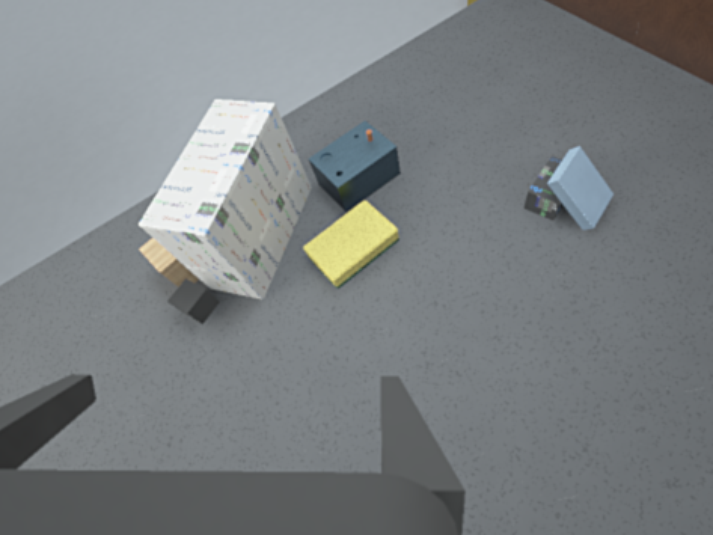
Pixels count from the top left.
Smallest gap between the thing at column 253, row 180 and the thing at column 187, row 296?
0.3 inches
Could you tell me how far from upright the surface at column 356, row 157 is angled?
90°
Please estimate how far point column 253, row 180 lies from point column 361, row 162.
5.6 inches
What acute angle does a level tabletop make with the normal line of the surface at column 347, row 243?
90°
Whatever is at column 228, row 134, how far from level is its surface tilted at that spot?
0°
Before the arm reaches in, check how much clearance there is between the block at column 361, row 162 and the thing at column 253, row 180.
0.4 inches
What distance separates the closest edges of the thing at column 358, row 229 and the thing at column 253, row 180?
1.4 inches
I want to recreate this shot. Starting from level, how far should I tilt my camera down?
58°
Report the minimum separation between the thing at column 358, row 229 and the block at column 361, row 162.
0.7 inches
